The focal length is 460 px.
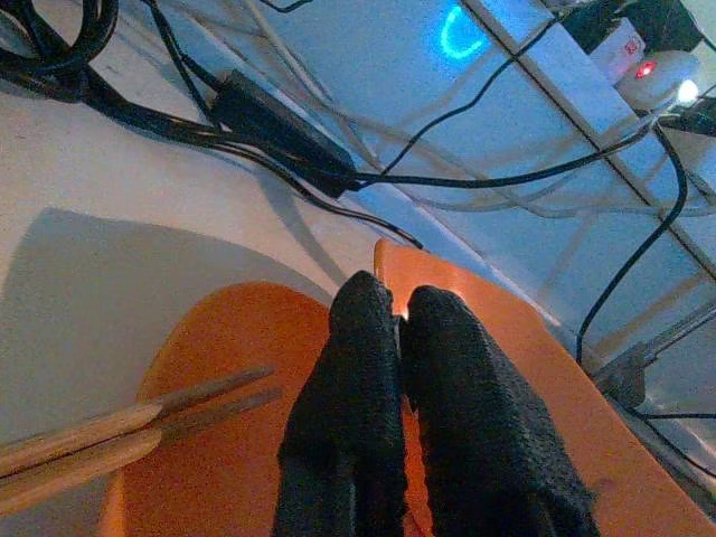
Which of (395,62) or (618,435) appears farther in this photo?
(395,62)

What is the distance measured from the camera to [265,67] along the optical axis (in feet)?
1.351

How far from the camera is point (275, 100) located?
40.1 cm

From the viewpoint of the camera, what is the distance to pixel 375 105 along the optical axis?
42.8cm

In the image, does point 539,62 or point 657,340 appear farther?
point 657,340

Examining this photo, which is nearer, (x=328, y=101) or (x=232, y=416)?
(x=232, y=416)

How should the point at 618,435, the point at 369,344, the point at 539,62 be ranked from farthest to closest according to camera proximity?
the point at 539,62
the point at 618,435
the point at 369,344

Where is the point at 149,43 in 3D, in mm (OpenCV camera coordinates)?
(-169, -186, 362)

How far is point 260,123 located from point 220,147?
2.75 inches

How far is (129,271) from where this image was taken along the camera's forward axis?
17.6 centimetres

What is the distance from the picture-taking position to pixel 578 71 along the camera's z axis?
0.398 m

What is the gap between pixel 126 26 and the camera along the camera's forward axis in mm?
356

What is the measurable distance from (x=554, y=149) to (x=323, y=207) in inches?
9.77

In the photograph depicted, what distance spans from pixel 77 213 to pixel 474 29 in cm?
36.0

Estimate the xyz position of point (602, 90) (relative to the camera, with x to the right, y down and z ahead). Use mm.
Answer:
(224, -166, 407)

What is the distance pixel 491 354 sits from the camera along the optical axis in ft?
0.231

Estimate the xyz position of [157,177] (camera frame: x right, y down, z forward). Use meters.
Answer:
(-0.107, -0.050, 0.239)

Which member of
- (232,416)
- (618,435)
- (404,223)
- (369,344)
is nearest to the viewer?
(369,344)

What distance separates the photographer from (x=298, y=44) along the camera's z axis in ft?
1.329

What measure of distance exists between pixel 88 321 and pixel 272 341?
0.199 ft

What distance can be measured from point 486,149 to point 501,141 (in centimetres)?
1.7

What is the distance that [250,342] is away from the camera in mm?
158

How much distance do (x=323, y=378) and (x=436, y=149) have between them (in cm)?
41.5
